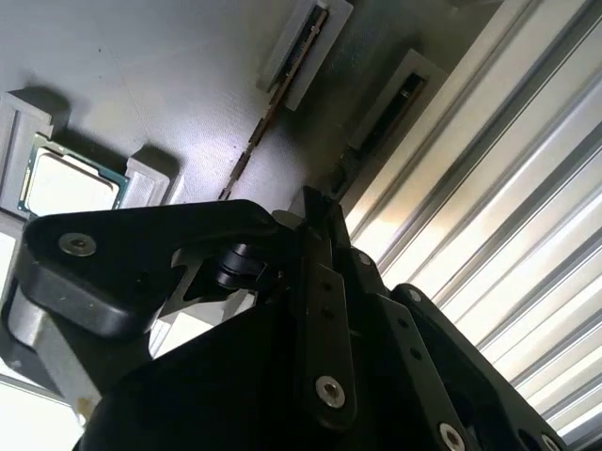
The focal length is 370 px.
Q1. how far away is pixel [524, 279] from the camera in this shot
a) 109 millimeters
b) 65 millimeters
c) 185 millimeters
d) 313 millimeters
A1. c) 185 millimeters

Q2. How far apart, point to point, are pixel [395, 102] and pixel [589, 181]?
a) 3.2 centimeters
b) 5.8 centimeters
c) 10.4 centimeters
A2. c) 10.4 centimeters

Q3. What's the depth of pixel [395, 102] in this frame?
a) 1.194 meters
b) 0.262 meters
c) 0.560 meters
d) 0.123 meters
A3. d) 0.123 meters

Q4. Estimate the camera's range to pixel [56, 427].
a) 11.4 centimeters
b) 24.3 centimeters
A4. b) 24.3 centimeters

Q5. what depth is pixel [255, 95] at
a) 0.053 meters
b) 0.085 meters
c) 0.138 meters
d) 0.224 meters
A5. c) 0.138 meters

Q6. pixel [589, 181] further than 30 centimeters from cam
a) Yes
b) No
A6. b) No

